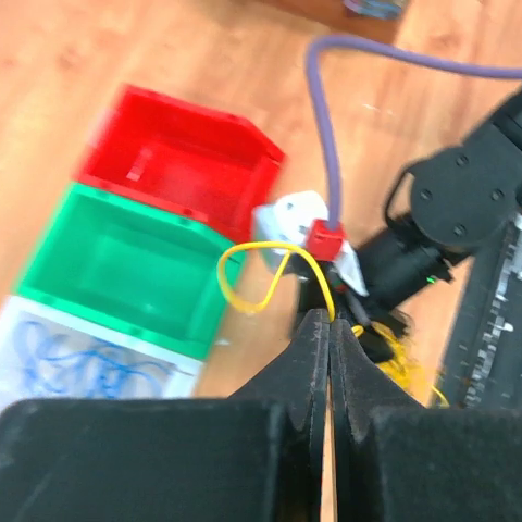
Prompt: width of the green plastic bin at pixel (122,269)? Answer in a sentence.
Response: The estimated width of the green plastic bin at pixel (122,269) is 12 centimeters.

Prompt: Please estimate the real-world length of the green plastic bin at pixel (122,269), taking its longest visible dimension. Answer in a sentence.
Response: At its longest, the green plastic bin at pixel (122,269) measures roughly 18 centimeters.

Prompt: Can you estimate how far the red plastic bin at pixel (183,157) is from the green plastic bin at pixel (122,269)? Answer in a sentence.
Response: The red plastic bin at pixel (183,157) lies at a distance from the green plastic bin at pixel (122,269) of about 15 centimeters.

